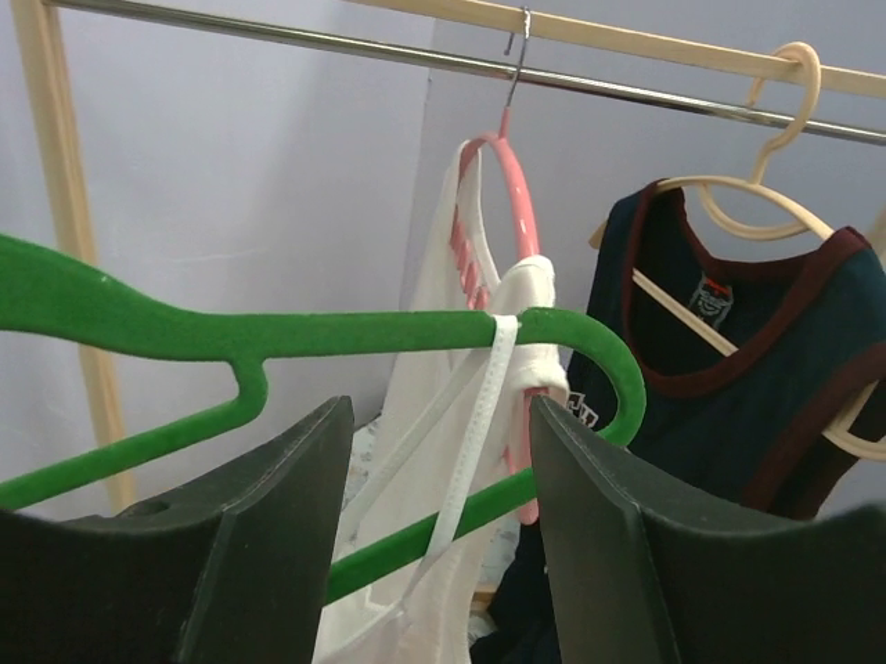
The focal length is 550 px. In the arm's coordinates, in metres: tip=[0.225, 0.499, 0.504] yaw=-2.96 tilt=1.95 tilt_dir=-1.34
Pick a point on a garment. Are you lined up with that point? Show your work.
Garment: pixel (734, 425)
Going straight down, the gripper lands at: (419, 526)
Error right in the image ≈ 0.208 m
Error up in the image ≈ 0.166 m
Image right, in the arm's axes = (cos(yaw), sin(yaw)) = (cos(-2.96), sin(-2.96)) = (-0.984, -0.181)
Image up, in the arm's axes = (-sin(yaw), cos(yaw)) = (0.181, -0.984)
Move = error right × image right + error up × image up = 0.208 × (-0.984, -0.181) + 0.166 × (0.181, -0.984) = (-0.175, -0.201) m
Target = tip + move = (0.225, 0.499) + (-0.175, -0.201) = (0.050, 0.298) m
Distance to move = √((-0.175)² + (-0.201)²) = 0.267 m
Lined up (within 0.02 m)? 0.267 ≥ 0.02, so no
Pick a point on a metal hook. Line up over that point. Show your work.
Metal hook: pixel (528, 21)
Going straight down, the gripper lands at: (419, 526)
Error right in the image ≈ 0.036 m
Error up in the image ≈ 0.238 m
Image right, in the arm's axes = (cos(yaw), sin(yaw)) = (cos(-2.96), sin(-2.96)) = (-0.984, -0.181)
Image up, in the arm's axes = (-sin(yaw), cos(yaw)) = (0.181, -0.984)
Move = error right × image right + error up × image up = 0.036 × (-0.984, -0.181) + 0.238 × (0.181, -0.984) = (0.008, -0.241) m
Target = tip + move = (0.225, 0.499) + (0.008, -0.241) = (0.233, 0.258) m
Distance to move = √(0.008² + (-0.241)²) = 0.241 m
Lined up before the move (within 0.02 m)? 0.241 ≥ 0.02, so no
